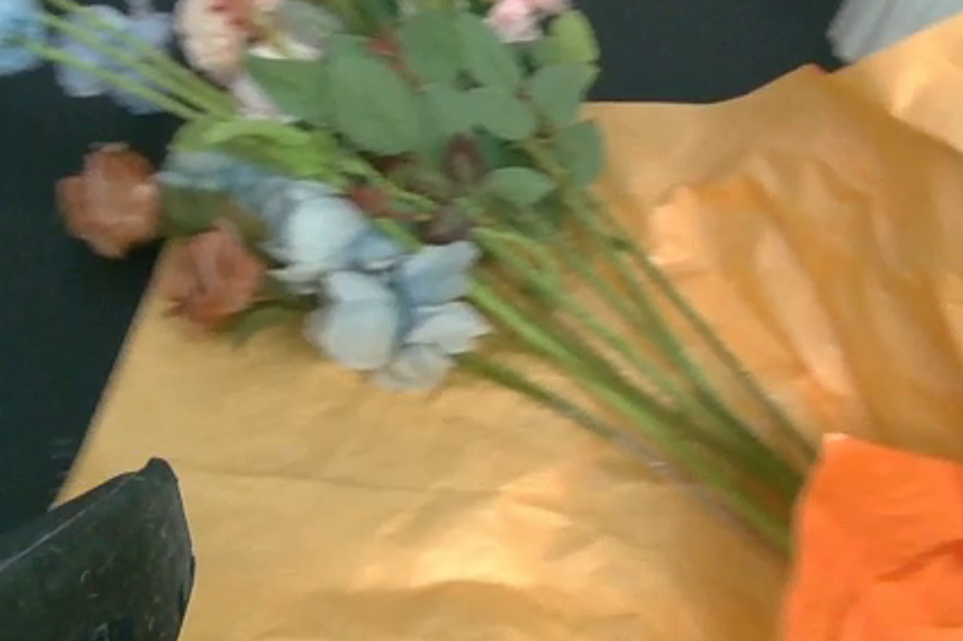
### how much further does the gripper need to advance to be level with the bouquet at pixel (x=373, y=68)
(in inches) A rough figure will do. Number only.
12

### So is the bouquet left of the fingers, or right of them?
left

